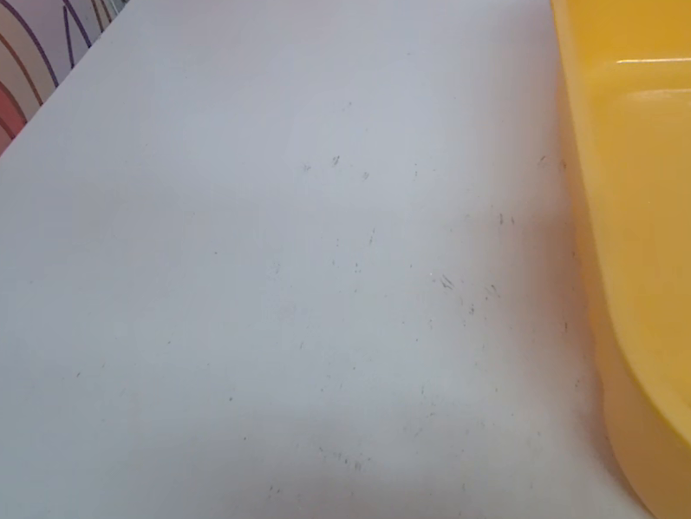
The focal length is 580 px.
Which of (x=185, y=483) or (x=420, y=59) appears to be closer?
(x=185, y=483)

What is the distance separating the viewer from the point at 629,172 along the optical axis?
23.1cm

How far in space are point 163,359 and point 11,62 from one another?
26.7 cm

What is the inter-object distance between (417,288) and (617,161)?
0.103 m

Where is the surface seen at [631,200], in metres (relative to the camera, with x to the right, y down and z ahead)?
(0.115, -0.022, 0.221)

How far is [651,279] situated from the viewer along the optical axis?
0.651ft

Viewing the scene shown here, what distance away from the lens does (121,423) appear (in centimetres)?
20.7

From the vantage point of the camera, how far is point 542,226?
0.226 meters

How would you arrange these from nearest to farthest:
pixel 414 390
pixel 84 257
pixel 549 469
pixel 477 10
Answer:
1. pixel 549 469
2. pixel 414 390
3. pixel 84 257
4. pixel 477 10

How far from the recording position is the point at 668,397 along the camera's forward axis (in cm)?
11.1

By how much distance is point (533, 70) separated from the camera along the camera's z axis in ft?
0.954

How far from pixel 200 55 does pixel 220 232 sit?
14.0cm

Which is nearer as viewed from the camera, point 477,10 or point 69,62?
point 477,10

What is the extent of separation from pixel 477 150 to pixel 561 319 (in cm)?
9.1

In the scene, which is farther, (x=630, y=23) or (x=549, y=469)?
(x=630, y=23)

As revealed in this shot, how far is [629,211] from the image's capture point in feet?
0.715

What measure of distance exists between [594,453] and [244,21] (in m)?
0.309

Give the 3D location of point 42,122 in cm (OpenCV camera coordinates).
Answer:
(-15.8, -6.8, 32.7)

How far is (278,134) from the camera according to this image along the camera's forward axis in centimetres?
29.1

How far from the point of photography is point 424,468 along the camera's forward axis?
17.7 cm

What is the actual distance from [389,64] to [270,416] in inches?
7.64

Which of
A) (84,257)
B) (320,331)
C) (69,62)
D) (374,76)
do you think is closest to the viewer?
(320,331)

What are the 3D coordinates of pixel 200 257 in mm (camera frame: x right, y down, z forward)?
(-58, -1, 248)
